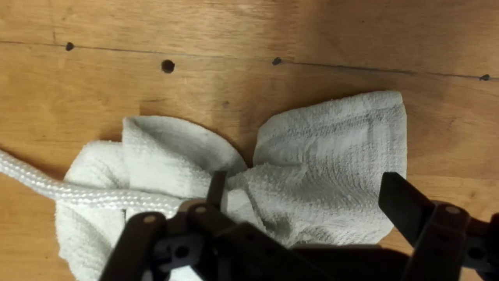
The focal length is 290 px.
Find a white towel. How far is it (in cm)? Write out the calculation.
Position in the image: (330, 144)
Edge pixels: (56, 206), (406, 159)
Size in pixels = √((406 − 56)² + (206 − 159)²) = 353 px
Physical size ≈ 26.0 cm
Depth = focal length × physical size / size in pixels = 290 × 26.0 / 353 = 21.4 cm
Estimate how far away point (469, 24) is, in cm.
18.7
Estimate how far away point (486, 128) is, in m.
0.208
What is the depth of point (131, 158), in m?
0.194
